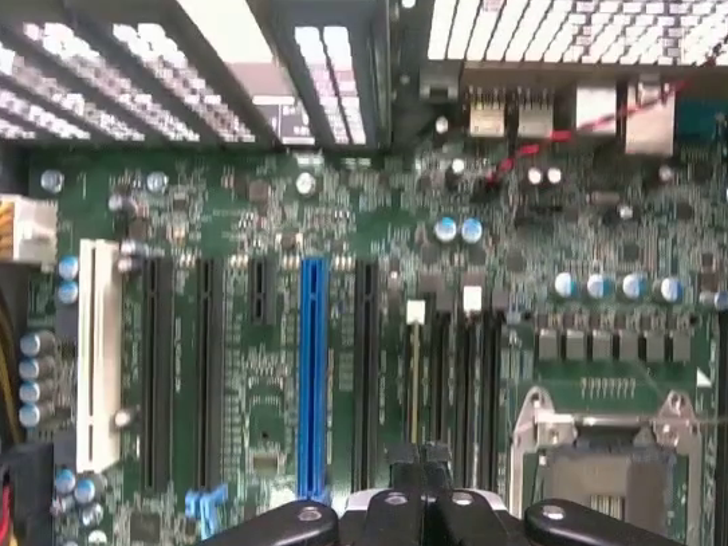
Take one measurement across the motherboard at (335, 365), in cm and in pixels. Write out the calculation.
Real size ≈ 26.5 cm
Edge pixels: (56, 372), (718, 357)
Size in the image = √((718 - 56)² + (372 - 357)²) = 662 px
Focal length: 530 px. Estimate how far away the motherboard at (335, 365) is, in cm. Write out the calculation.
Distance from the camera = focal length · real size / size in the image = 530 · 26.5 / 662 = 21.2 cm
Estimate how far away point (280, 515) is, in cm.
10.0
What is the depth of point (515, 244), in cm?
20.9
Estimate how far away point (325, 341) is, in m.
0.207
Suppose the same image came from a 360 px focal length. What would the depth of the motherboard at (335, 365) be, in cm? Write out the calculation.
Distance from the camera = focal length · real size / size in the image = 360 · 26.5 / 662 = 14.4 cm
